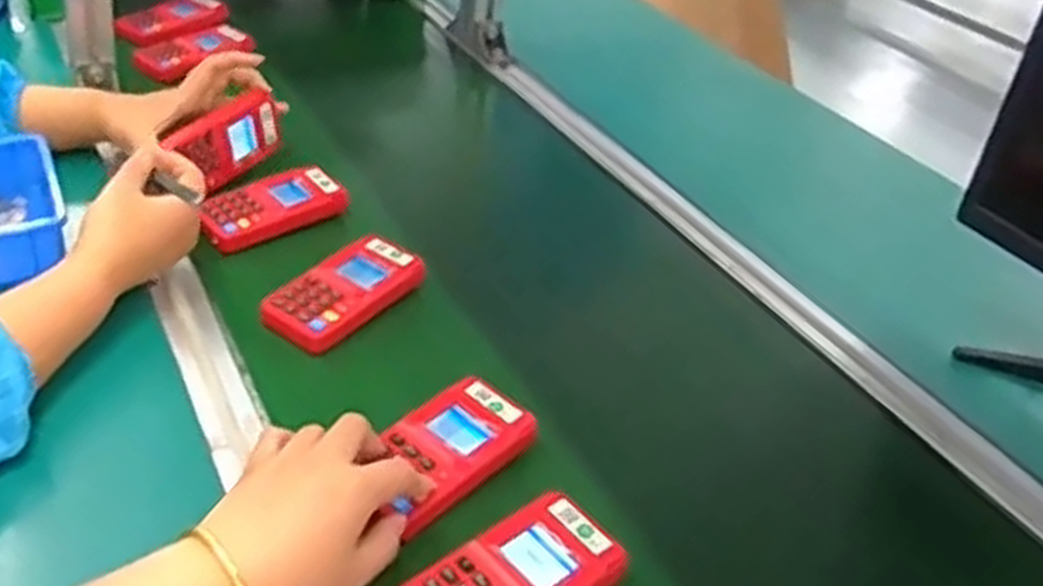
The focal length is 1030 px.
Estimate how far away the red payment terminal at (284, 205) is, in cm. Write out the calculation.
Edges: (202, 231), (340, 184)
Real size: about 12.5 cm
Size in pixels = sqrt((340 - 202)^2 + (231 - 184)^2) = 146 px
Depth = focal length * real size / size in pixels = 1030 * 12.5 / 146 = 88.2 cm
